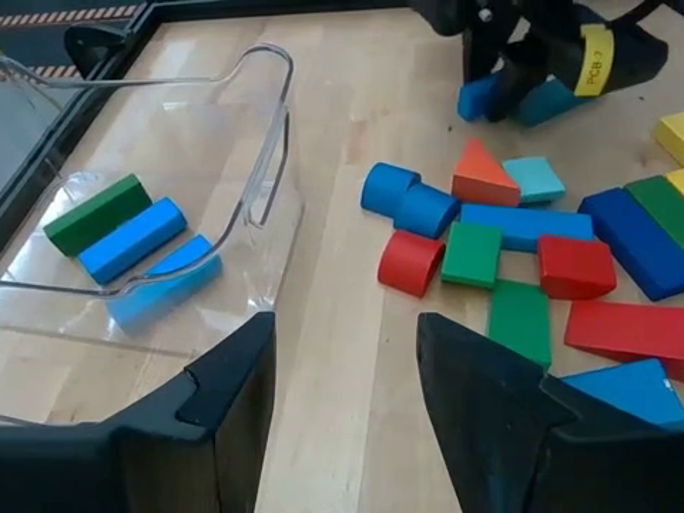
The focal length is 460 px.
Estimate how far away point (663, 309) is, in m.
0.228
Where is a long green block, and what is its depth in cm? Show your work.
Location: (111, 207)
Edges: (54, 245), (142, 188)
Apparent size = √((142 − 54)² + (245 − 188)²) = 105 px
Physical size ≈ 7.3 cm
Distance from the camera = focal length × physical size ÷ apparent size = 460 × 7.3 ÷ 105 = 32.0 cm
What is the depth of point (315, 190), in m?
0.340
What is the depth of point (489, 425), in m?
0.072
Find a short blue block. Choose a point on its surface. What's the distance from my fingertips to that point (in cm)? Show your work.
Where the fingertips would meet: pixel (347, 342), depth ≈ 11.0 cm
Short blue block: pixel (140, 235), depth ≈ 31.6 cm
Ahead = object depth − fingertip depth = 31.6 − 11.0 = 20.6 cm
Right of the fingertips ≈ -12.3 cm
Down from the fingertips ≈ -3.7 cm
Total distance = √(ahead² + right² + down²) = √(20.6² + (-12.3)² + (-3.7)²) = 24.3 cm
